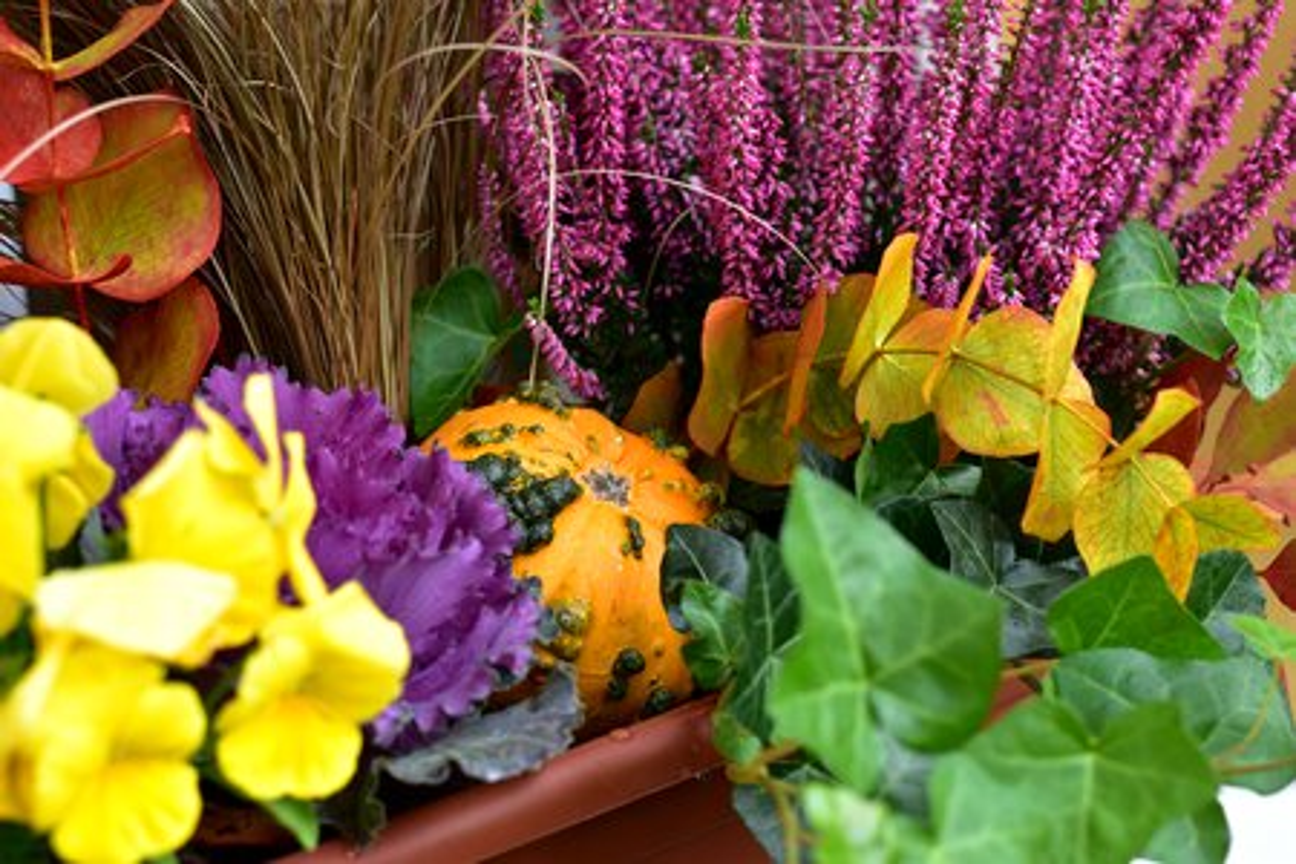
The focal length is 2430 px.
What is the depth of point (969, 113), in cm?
65.5
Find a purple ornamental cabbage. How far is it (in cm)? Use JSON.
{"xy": [378, 540], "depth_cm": 53.6}
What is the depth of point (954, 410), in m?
0.608
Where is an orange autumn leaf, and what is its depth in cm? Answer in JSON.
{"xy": [1064, 421], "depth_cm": 59.6}
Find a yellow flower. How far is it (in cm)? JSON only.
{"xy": [228, 511], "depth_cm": 46.3}
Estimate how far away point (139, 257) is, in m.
0.593
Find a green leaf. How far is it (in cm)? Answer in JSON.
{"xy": [876, 640], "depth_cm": 48.2}
